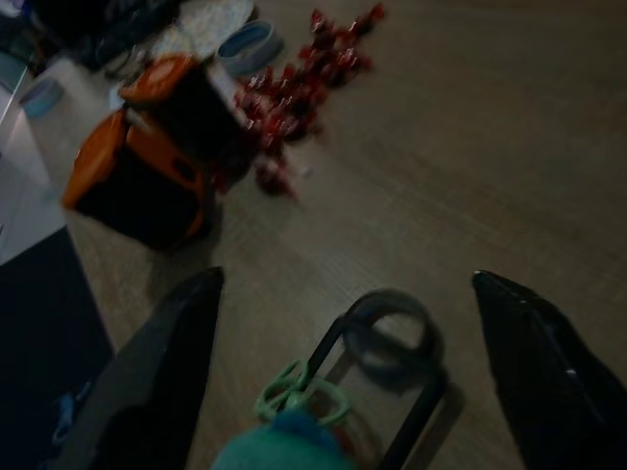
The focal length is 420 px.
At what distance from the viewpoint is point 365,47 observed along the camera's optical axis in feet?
1.36

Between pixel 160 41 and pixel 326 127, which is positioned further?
pixel 160 41

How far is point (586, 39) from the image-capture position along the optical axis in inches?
11.66

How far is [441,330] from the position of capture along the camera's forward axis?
0.22 m

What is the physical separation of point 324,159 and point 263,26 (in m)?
0.26

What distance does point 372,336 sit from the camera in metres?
0.23

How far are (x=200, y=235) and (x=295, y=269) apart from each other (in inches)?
4.07

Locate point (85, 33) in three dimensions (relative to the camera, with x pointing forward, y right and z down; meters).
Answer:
(0.793, -0.430, -0.379)

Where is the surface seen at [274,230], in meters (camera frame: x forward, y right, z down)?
(0.317, -0.029, -0.003)

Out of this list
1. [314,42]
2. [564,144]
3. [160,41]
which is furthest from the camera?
[160,41]

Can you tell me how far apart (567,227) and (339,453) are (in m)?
0.16

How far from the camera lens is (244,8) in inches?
23.77

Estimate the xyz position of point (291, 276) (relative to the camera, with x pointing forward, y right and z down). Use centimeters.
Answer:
(28.5, -1.4, 2.8)

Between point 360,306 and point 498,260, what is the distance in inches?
3.18

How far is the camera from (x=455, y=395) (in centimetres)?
19.9

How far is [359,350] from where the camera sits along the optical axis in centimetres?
23.2

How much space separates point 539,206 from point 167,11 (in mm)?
725

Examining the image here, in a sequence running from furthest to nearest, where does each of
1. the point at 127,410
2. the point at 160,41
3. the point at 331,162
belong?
the point at 160,41 → the point at 331,162 → the point at 127,410

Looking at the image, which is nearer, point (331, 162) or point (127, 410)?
point (127, 410)

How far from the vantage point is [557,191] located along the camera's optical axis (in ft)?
0.78

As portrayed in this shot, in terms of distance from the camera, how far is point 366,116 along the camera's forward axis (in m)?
0.35

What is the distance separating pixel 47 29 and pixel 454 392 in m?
0.94

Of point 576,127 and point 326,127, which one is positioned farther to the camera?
point 326,127
